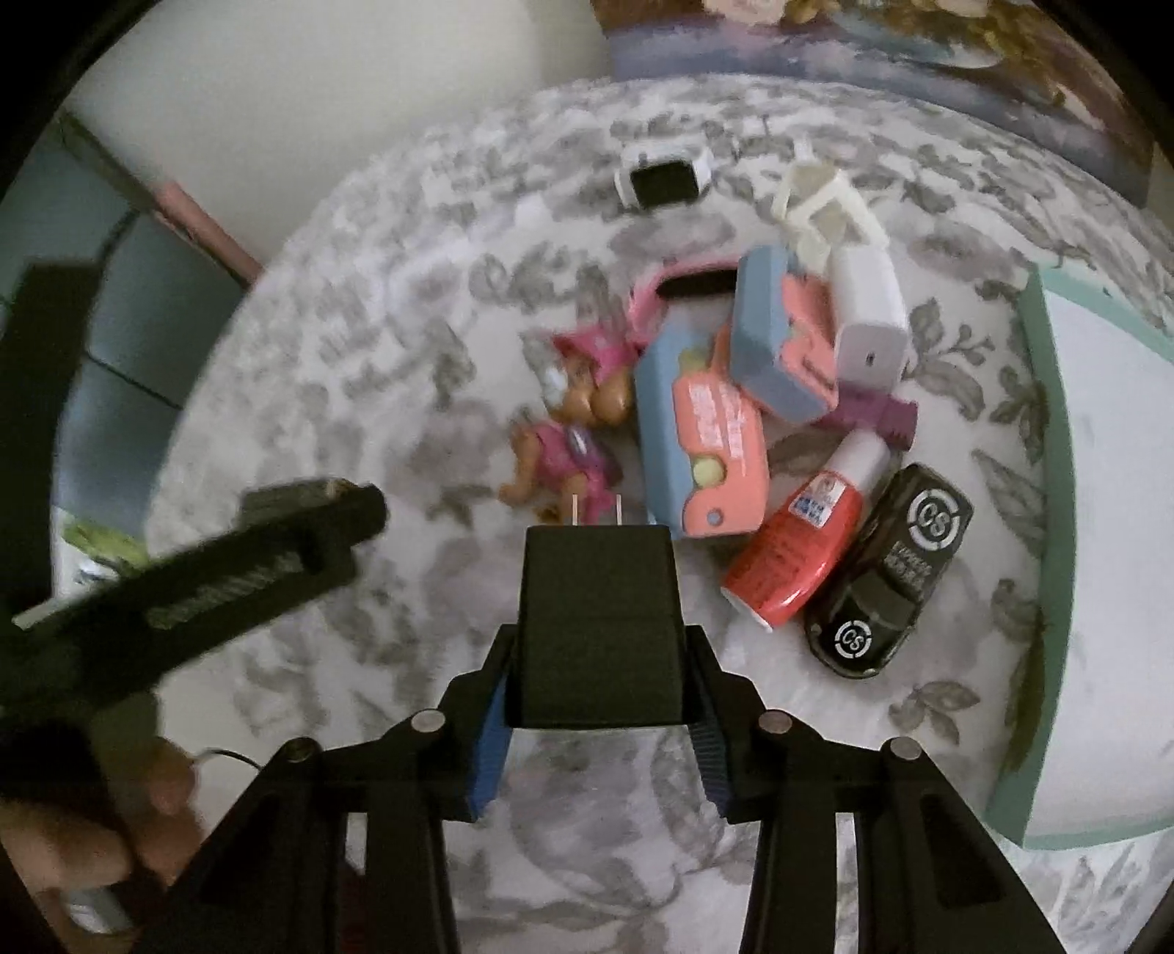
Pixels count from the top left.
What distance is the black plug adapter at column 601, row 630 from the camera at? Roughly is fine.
It's about 10 centimetres away.
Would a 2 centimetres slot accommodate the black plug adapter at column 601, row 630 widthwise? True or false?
false
